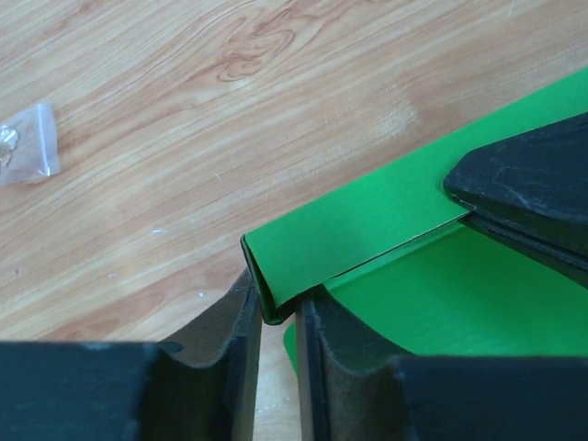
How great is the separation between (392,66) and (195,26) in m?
0.110

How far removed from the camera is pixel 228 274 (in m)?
0.192

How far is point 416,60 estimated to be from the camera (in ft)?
0.641

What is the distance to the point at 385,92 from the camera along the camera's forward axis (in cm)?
19.5

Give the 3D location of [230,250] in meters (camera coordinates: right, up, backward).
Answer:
(-0.031, -0.015, -0.194)

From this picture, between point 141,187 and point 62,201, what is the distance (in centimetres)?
4.7

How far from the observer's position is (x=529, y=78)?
0.610 ft

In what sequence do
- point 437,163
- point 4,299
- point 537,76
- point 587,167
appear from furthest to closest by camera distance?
1. point 4,299
2. point 537,76
3. point 437,163
4. point 587,167

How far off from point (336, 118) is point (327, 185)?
0.034m

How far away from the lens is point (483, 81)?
7.44 inches

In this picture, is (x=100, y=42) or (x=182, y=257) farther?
(x=100, y=42)

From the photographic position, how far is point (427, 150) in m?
0.110

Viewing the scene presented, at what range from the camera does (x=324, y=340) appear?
79 mm

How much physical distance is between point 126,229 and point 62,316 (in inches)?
2.21

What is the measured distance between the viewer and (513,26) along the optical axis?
0.191 m

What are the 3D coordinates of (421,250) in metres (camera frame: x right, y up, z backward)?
(0.055, -0.013, -0.175)

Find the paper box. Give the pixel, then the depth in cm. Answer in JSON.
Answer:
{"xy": [363, 220], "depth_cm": 10.8}

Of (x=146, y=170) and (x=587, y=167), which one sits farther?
(x=146, y=170)
